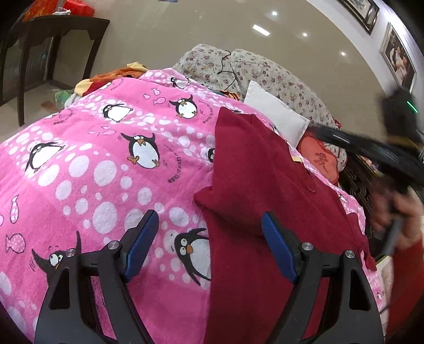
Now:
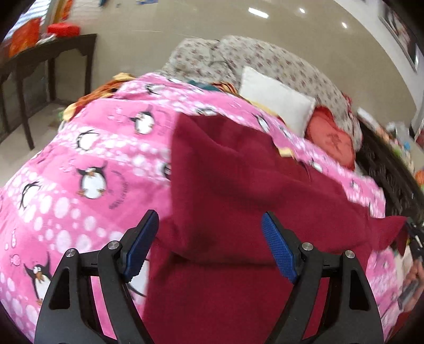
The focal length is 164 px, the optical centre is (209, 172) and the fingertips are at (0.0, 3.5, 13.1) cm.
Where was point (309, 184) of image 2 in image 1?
[312, 190]
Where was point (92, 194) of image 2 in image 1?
[145, 163]
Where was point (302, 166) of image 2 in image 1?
[308, 174]
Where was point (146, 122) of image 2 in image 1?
[189, 108]
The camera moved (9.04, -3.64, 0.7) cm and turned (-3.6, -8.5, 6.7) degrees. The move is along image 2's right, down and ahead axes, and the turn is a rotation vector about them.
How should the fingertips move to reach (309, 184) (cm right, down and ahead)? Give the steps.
In image 1: (312, 190)
Lens distortion: too large to triangulate
Estimated depth: about 25.0 cm
Right of the camera: about 17.8 cm
Down from the camera: about 2.1 cm
From the fingertips = (right, down, depth) - fingertips = (17.8, 2.1, 25.0) - (0.0, 3.5, 13.1) = (17.8, -1.4, 11.9) cm
Between the fingers? no
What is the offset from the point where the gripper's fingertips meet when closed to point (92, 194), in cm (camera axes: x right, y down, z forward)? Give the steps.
In image 1: (145, 163)
Lens distortion: too large to triangulate
Estimated depth: about 14.6 cm
Right of the camera: about -13.0 cm
Down from the camera: about 2.4 cm
From the fingertips = (right, down, depth) - fingertips = (-13.0, 2.4, 14.6) - (0.0, 3.5, 13.1) = (-13.0, -1.1, 1.5) cm
Between the fingers? no
